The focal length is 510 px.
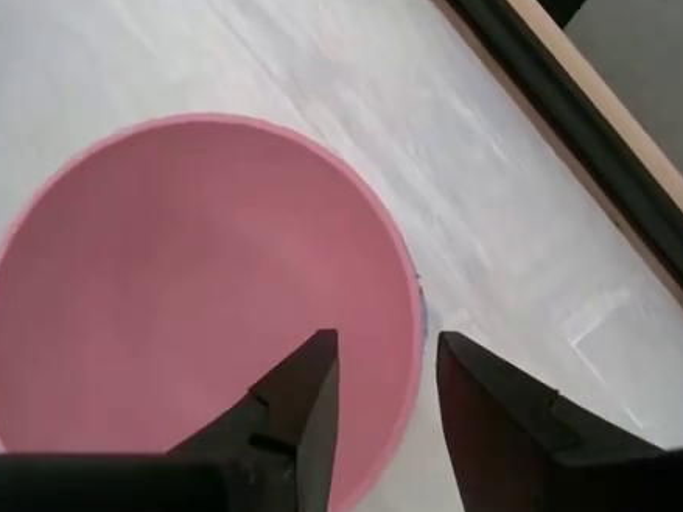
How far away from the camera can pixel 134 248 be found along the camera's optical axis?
0.210m

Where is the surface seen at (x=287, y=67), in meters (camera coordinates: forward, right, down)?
(0.339, -0.037, -0.127)

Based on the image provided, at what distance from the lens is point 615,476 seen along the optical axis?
0.153 feet

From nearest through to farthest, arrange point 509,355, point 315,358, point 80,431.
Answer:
point 315,358
point 80,431
point 509,355

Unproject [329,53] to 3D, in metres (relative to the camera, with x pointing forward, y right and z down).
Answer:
(0.341, -0.009, -0.137)

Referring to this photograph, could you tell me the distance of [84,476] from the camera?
0.034m

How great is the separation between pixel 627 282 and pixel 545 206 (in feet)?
0.238

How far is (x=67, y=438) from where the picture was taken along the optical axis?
18.3 centimetres

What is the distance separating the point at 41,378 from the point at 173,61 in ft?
0.774

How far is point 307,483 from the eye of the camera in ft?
0.213

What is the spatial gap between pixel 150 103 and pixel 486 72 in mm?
227

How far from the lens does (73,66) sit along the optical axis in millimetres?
337

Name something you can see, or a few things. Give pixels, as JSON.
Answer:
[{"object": "pink bowl", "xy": [192, 296]}]

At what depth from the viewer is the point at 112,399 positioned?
201 millimetres

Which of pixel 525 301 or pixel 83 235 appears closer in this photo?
pixel 83 235

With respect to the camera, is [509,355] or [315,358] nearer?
[315,358]

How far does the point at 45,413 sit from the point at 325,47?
0.900 feet

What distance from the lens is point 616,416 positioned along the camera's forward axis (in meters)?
0.312
